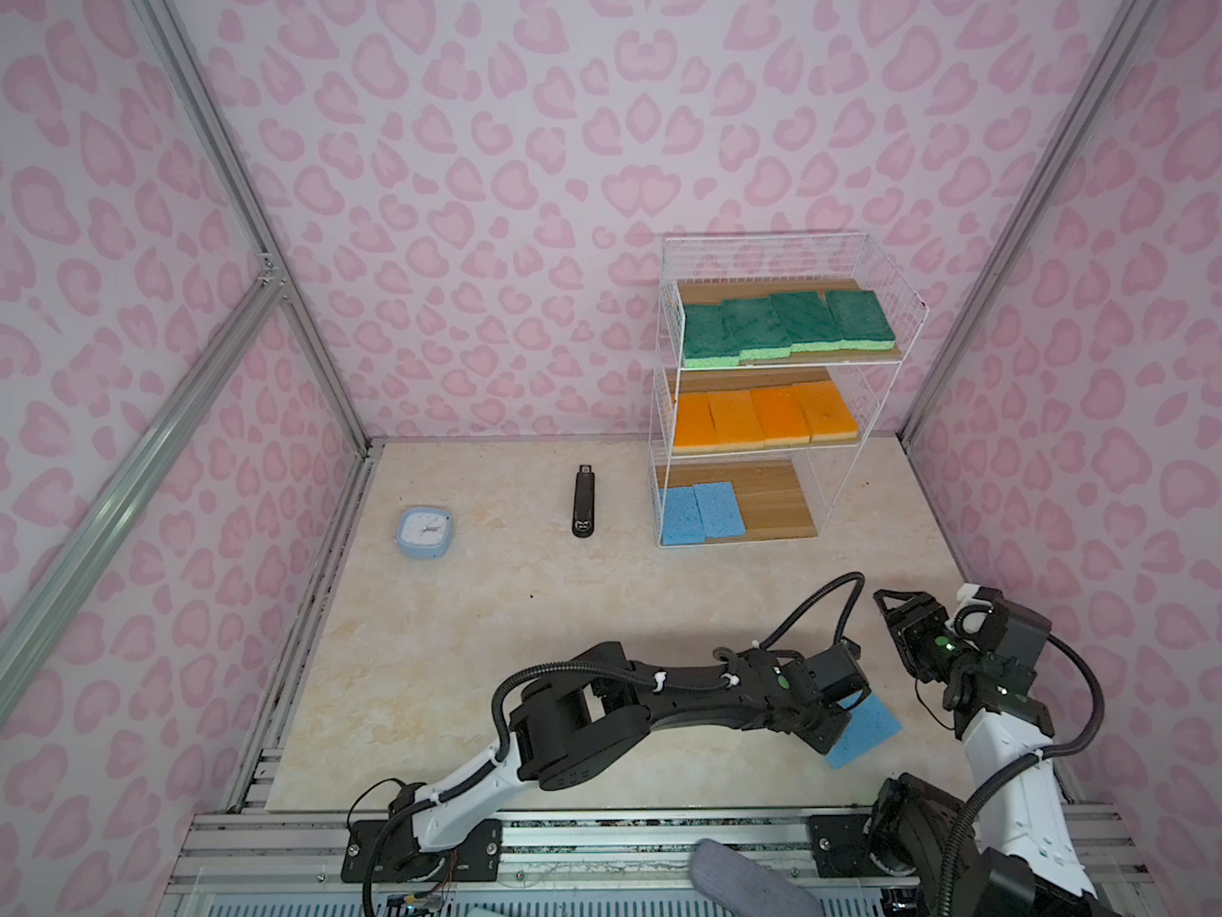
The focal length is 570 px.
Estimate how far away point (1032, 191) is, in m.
0.859
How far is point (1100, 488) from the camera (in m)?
0.809
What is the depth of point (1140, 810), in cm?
74.8
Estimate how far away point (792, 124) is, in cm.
82.1
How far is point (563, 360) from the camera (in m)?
1.117
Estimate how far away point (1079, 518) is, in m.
0.849
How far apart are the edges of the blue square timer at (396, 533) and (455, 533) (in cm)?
10.5
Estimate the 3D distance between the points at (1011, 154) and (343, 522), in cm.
128.2
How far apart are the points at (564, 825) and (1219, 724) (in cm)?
79.1
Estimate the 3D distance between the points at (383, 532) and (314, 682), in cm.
29.1
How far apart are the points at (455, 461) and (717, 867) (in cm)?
85.8
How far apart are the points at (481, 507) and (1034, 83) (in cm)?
106.5
